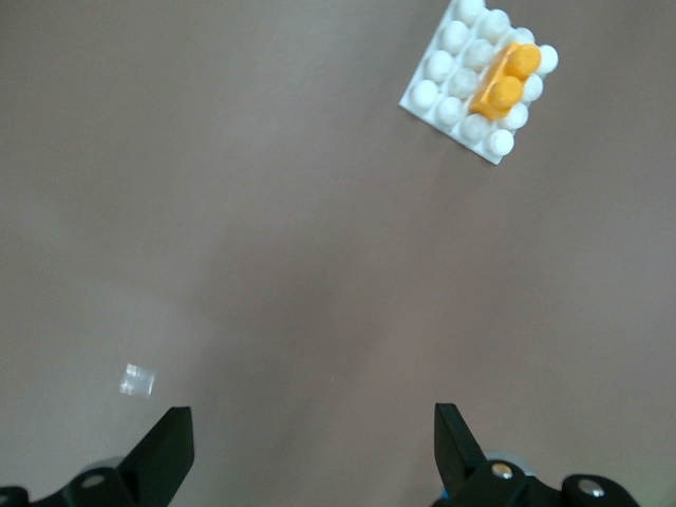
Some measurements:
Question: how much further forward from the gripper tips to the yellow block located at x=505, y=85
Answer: ~23.6 cm

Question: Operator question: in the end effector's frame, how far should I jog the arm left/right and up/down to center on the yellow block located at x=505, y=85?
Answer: 16.4 cm to the right / 20.5 cm up

